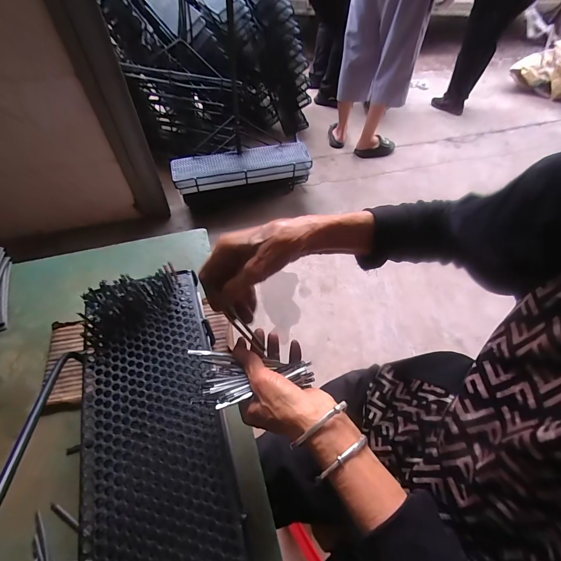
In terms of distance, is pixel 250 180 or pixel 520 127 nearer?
pixel 250 180

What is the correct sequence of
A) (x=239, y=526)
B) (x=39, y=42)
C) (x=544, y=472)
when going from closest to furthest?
(x=544, y=472) < (x=239, y=526) < (x=39, y=42)

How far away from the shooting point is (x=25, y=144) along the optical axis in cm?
107.6

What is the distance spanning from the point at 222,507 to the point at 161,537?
58mm

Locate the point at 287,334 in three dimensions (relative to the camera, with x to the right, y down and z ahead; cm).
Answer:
(2.8, 21.4, 116.7)

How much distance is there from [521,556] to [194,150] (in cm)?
184.0

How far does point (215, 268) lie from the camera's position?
0.320 meters

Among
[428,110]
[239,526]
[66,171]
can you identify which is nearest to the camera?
[239,526]

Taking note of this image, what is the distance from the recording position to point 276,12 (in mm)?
1719

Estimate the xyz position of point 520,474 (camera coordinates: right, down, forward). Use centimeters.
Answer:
(16.4, 13.3, 20.3)

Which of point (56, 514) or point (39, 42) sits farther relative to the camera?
point (39, 42)

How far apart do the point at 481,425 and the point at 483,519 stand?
0.223ft

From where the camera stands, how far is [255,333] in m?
0.365

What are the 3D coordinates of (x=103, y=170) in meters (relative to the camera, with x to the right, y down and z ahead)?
(-0.739, -0.458, 1.234)

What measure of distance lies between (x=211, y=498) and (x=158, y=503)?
5.1 cm

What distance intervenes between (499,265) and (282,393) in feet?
0.712

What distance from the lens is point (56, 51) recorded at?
0.891 metres

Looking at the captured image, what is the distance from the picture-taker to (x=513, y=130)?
6.791 ft

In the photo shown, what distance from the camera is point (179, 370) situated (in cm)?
35.4

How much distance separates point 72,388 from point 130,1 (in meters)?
1.871

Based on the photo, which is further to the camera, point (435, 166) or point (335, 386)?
point (435, 166)

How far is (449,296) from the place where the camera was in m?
1.175

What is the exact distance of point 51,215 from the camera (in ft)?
4.143
